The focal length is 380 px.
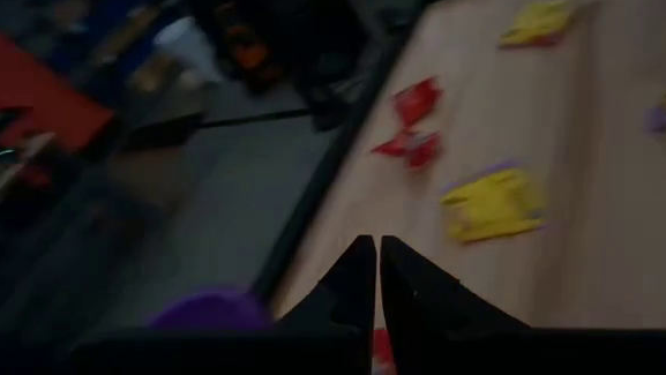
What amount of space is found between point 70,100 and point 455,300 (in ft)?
14.571

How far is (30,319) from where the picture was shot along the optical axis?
92.15 inches

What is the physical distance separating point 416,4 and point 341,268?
66.2 centimetres

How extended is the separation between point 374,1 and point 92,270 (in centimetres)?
281.5

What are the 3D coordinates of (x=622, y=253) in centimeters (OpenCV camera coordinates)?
(20.4, 4.6, 25.1)

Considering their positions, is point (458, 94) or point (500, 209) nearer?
point (500, 209)

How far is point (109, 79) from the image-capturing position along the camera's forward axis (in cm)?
393.8

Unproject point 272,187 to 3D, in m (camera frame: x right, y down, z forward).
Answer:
(-0.330, 0.001, 2.094)

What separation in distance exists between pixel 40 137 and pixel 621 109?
2443mm

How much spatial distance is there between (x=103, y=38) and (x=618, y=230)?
15.498ft

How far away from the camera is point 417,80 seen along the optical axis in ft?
1.688

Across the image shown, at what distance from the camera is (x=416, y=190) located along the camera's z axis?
0.392 meters

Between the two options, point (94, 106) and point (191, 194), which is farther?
point (94, 106)

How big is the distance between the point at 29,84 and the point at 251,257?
3.083 metres

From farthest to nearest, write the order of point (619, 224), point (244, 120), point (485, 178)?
point (244, 120) → point (485, 178) → point (619, 224)

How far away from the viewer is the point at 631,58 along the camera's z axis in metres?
0.343

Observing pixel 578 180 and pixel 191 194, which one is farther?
pixel 191 194

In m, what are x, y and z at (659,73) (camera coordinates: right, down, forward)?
(0.292, -0.102, 0.318)

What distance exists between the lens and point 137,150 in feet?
12.027

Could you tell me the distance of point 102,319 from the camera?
223.4 cm

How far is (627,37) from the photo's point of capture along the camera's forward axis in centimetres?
36.0

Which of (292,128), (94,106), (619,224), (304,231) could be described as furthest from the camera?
(94,106)

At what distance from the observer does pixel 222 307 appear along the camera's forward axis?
0.262m
